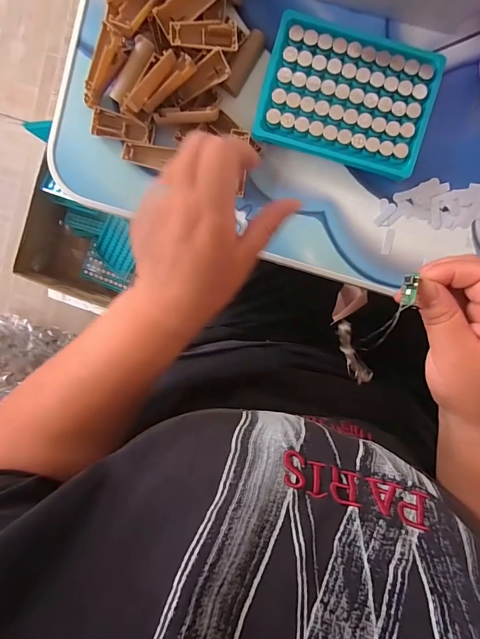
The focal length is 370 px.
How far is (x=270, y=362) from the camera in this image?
14.50 inches

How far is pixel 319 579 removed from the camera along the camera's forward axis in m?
0.177

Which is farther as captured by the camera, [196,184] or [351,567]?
[196,184]

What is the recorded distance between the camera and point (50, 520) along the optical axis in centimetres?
17.1

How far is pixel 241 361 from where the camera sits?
0.362 metres

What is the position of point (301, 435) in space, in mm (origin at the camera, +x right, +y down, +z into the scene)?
(38, 72, 229)

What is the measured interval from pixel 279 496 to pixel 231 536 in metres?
0.036

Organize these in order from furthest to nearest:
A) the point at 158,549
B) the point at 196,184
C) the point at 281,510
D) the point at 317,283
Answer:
the point at 317,283, the point at 196,184, the point at 281,510, the point at 158,549

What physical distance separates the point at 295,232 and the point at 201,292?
0.124 meters

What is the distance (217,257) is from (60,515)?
0.158 m

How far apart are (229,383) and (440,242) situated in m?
0.230

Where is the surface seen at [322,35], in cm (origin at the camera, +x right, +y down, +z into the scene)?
(6.3, -21.8, 28.1)

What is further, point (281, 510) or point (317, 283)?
point (317, 283)

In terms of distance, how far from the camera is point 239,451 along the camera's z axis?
212 millimetres

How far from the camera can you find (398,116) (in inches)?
11.38

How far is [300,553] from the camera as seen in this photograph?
180mm

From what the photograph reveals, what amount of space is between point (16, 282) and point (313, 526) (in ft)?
2.894

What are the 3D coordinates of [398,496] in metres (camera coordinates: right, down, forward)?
(0.091, 0.102, 0.210)

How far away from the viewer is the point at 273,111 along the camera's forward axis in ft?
0.939

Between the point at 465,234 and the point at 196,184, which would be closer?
the point at 196,184

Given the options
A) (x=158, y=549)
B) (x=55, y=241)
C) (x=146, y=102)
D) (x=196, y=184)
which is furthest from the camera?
(x=55, y=241)

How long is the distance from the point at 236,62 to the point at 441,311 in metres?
0.247

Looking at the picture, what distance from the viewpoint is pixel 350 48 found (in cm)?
28.3
